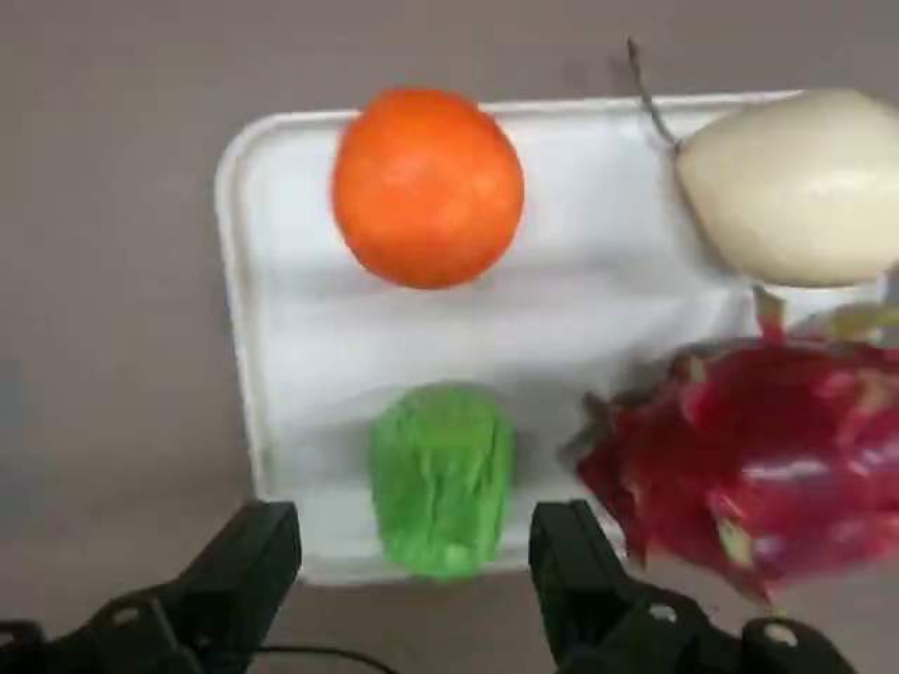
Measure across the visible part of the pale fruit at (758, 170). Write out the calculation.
Physical span ≈ 6.7 cm
Opposite edges: (737, 269), (774, 102)
Apparent span = sqrt((774 - 737)^2 + (269 - 102)^2) = 171 px
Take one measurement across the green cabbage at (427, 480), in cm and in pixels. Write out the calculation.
Physical span ≈ 5.7 cm
Opposite edges: (371, 480), (512, 480)
Apparent span = 512 - 371 = 141 px
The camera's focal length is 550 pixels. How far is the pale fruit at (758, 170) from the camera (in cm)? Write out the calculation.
Depth = focal length * physical span / apparent span = 550 * 6.7 / 171 = 21.5 cm
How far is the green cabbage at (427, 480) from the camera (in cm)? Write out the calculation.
Depth = focal length * physical span / apparent span = 550 * 5.7 / 141 = 22.2 cm
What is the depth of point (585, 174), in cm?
25.1
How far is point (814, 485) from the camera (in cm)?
19.1
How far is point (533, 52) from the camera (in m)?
0.241
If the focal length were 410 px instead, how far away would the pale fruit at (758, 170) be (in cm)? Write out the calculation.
Depth = focal length * physical span / apparent span = 410 * 6.7 / 171 = 16.1 cm
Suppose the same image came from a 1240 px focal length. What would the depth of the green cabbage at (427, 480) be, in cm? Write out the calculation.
Depth = focal length * physical span / apparent span = 1240 * 5.7 / 141 = 50.1 cm
